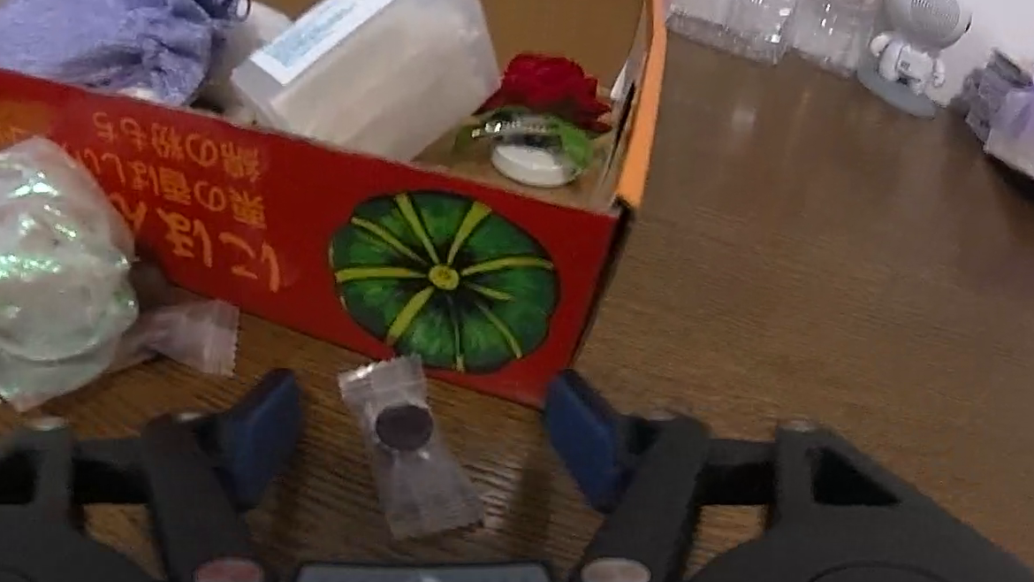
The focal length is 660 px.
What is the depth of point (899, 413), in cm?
18.7
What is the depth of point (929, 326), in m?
0.23
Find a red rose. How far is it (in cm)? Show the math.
Location: (538, 82)
Edges: (545, 113), (556, 56)
Apparent span = √((556 - 545)² + (113 - 56)²) = 58 px
True span ≈ 2.4 cm
Depth = focal length · true span / apparent span = 660 · 2.4 / 58 = 27.3 cm
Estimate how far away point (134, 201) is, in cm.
18.9
